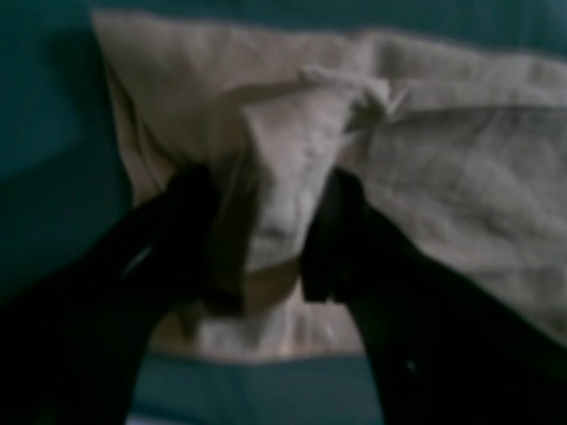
### What's the range from the camera to the point at 281,382 (metres)?
I'd say 0.137m.

### Answer this for the image: the point at 69,66 closer to the camera than the point at 312,384? Reply YES or NO.
YES

### Could you estimate how far the point at 60,225 is from the camera (metres)?
Depth: 0.096m.

### Is the point at 94,208 more than 0.05m from where the picture was taken? Reply YES or NO.
YES

### What's the 3D distance the point at 312,384 to the point at 3,181 (metres)?
Just about 0.139m.

### How far does the camera sit from the point at 3,181 (metres)?
Maybe 0.088m.

### If I'm looking through this camera, how far away is the point at 40,230 (metres)?
Approximately 0.094m.

### Between the point at 60,225 and the point at 69,66, what's the distance (metres)?
Roughly 0.048m.

